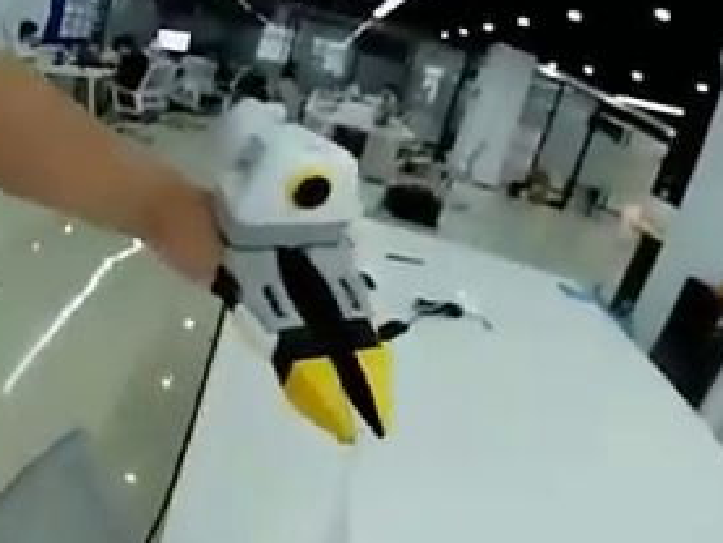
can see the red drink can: False.
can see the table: True.
